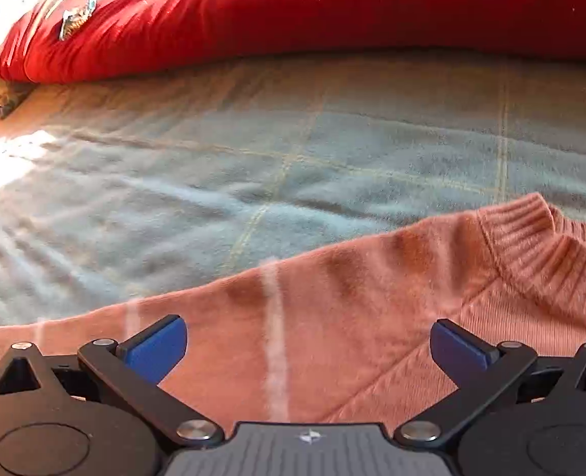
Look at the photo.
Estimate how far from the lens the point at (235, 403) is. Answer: 18.8 cm
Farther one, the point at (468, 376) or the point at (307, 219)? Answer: the point at (307, 219)
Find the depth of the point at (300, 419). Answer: 17.3 cm
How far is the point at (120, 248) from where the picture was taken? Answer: 30.0 cm
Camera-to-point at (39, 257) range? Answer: 33.5 cm
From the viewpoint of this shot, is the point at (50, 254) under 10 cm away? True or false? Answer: false
